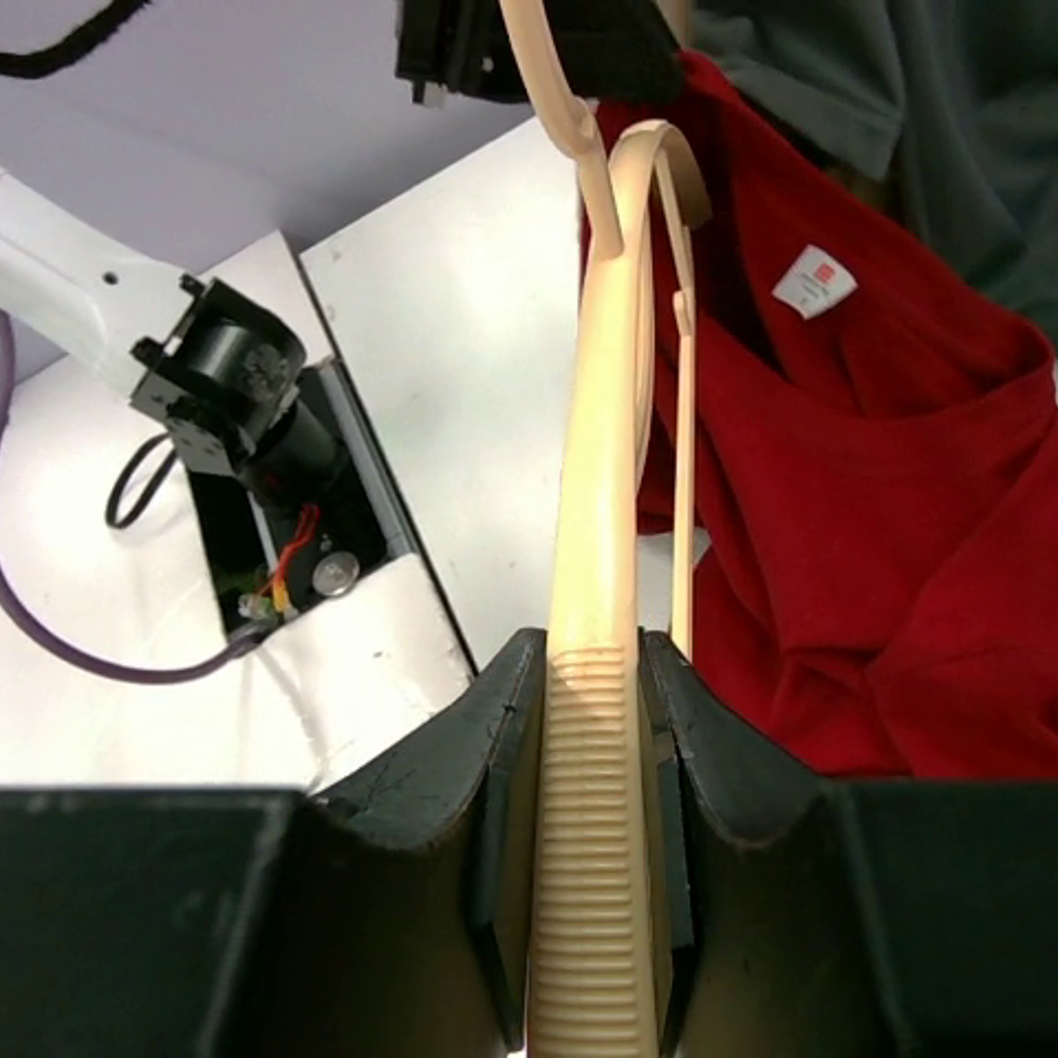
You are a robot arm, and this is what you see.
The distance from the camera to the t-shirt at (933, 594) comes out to 13 in.
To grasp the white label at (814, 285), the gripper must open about 1 in.
